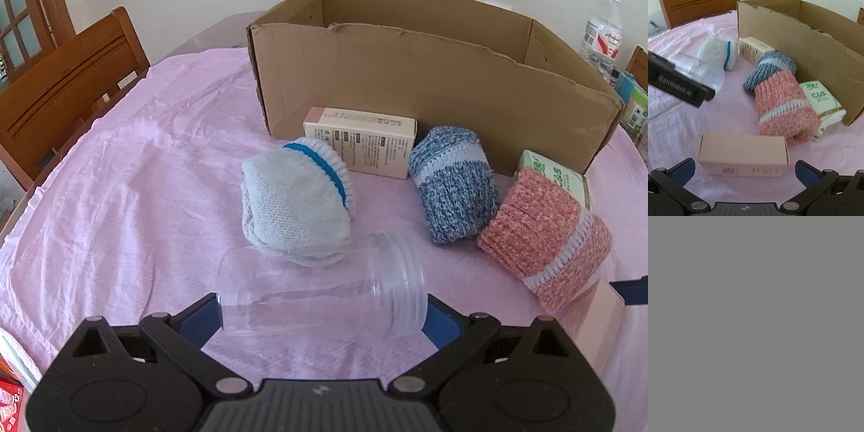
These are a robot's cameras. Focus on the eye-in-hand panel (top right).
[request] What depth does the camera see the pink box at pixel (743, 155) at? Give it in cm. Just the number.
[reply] 13.4
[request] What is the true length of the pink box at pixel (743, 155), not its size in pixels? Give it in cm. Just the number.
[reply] 8.0
